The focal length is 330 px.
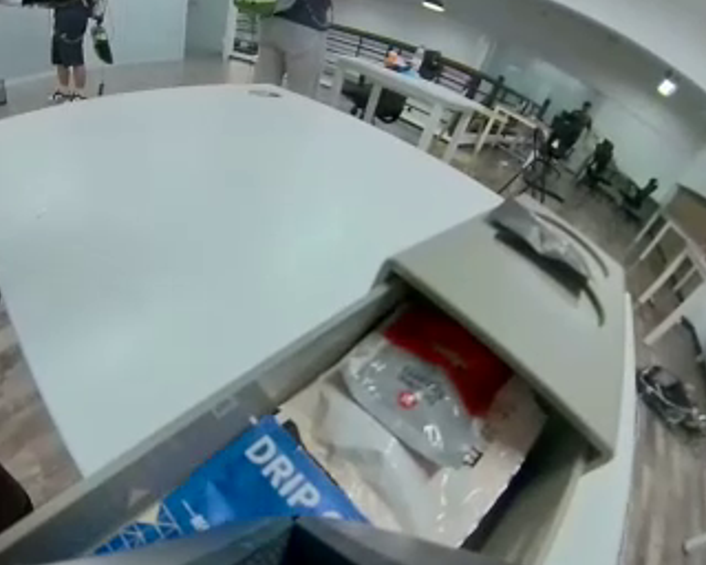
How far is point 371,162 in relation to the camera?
17.41 inches

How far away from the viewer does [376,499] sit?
0.344 feet

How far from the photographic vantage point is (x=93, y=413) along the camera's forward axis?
10.6cm

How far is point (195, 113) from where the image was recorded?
429mm

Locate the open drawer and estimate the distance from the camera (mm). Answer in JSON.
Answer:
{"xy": [210, 409], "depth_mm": 82}

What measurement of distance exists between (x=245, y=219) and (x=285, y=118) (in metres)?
0.322

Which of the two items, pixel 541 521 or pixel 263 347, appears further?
pixel 263 347

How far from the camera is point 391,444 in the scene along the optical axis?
0.110 meters

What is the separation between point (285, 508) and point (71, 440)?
0.092m

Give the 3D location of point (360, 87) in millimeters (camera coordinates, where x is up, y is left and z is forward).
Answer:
(1631, -99, 2714)

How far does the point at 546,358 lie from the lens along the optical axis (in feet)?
0.394

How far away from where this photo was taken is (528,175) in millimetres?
2774

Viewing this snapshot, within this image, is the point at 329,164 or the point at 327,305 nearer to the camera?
the point at 327,305

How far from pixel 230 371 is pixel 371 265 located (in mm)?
141

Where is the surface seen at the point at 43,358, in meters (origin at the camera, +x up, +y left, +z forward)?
(-0.030, 0.146, 0.115)

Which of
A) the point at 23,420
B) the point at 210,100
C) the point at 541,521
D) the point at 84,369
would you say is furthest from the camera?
the point at 23,420

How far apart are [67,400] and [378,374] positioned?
0.136 meters

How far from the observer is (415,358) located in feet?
0.447
